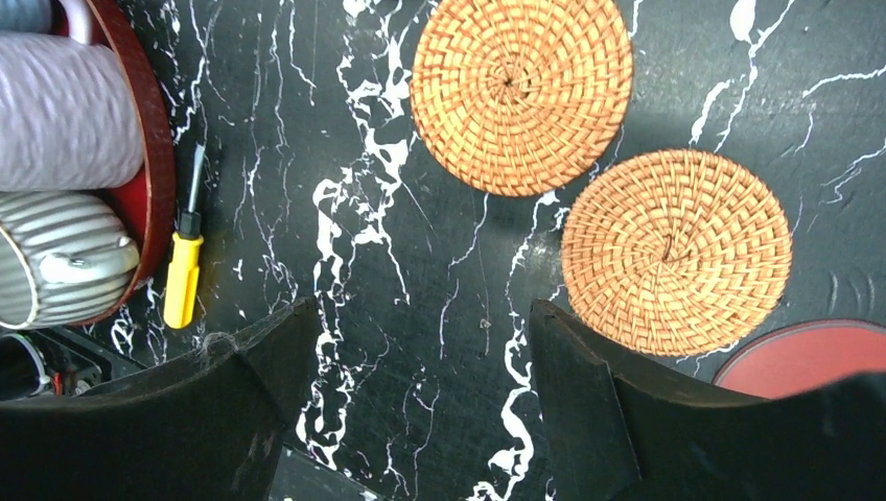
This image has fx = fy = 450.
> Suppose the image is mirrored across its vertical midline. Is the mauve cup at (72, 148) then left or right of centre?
right
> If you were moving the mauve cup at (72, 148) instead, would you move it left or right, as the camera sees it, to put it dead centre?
right
